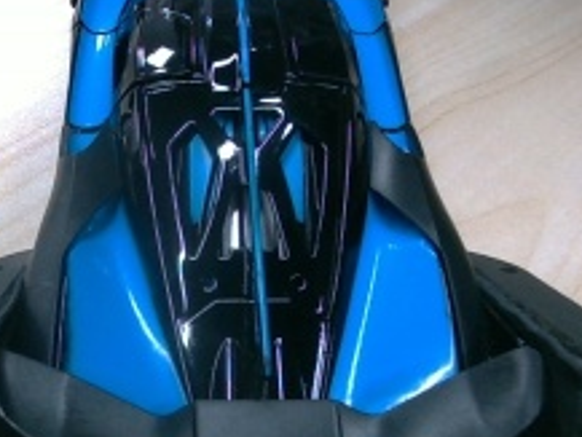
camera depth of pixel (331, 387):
7.0 centimeters.
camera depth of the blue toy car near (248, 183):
7.9 centimeters.
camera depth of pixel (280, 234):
7.7 centimeters.
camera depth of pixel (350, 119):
8.8 centimeters.
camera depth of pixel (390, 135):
9.5 centimeters.
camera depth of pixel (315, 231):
7.9 centimeters.
